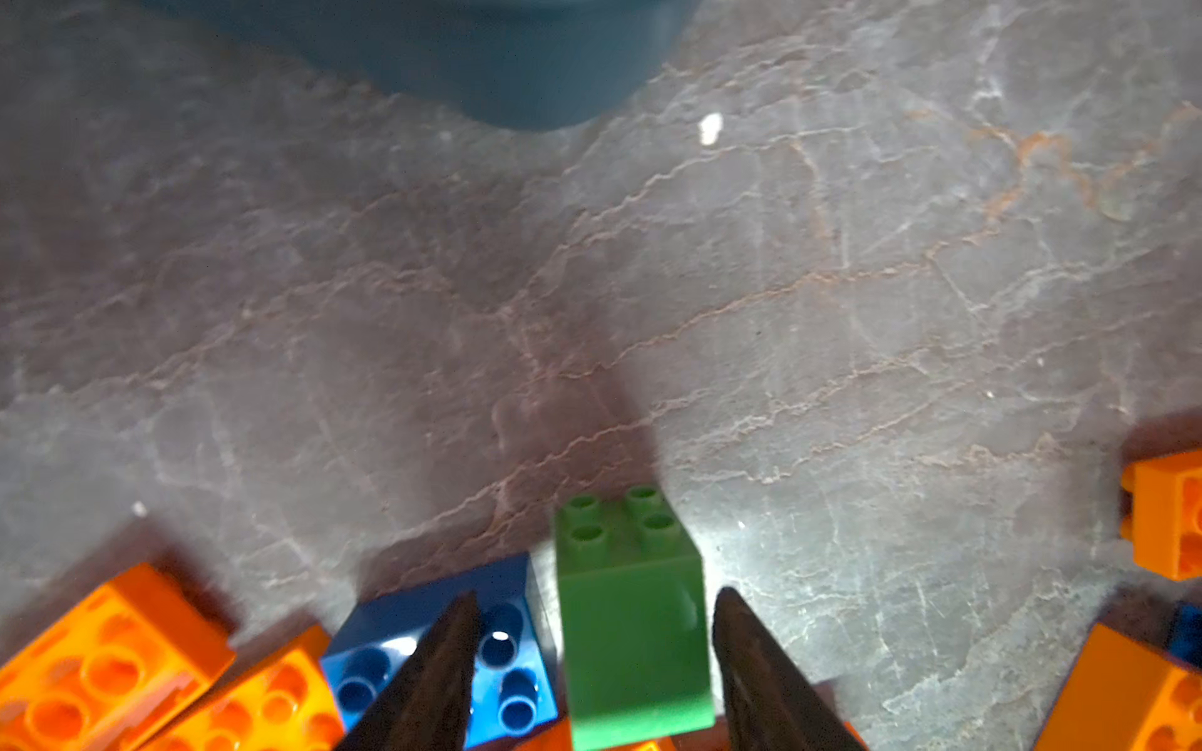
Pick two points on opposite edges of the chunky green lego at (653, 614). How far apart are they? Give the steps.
Actual size ≈ 3.0 cm
Edge pixels: (562, 623), (704, 610)
Size in pixels = √((704 − 562)² + (623 − 610)²) = 143 px
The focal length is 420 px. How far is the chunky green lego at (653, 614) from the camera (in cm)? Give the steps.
Distance from the camera = focal length × actual size / size in pixels = 420 × 3.0 / 143 = 8.8 cm
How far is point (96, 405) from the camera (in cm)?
10.2
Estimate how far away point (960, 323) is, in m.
0.124
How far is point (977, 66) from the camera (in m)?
0.115
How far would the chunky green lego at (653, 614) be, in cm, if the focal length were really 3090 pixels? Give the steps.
Distance from the camera = focal length × actual size / size in pixels = 3090 × 3.0 / 143 = 64.8 cm
